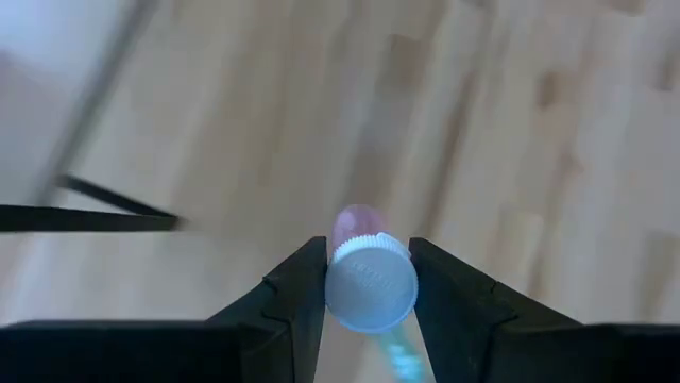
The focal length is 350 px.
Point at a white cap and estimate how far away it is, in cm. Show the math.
Pixel: (372, 278)
Endpoints: (371, 235), (371, 332)
Size in the image = 332 - 235 = 97 px
Physical size ≈ 2.6 cm
Depth = focal length × physical size / size in the image = 350 × 2.6 / 97 = 9.4 cm
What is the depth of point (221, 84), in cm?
29.4
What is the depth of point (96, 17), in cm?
28.9
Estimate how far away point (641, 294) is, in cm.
30.7
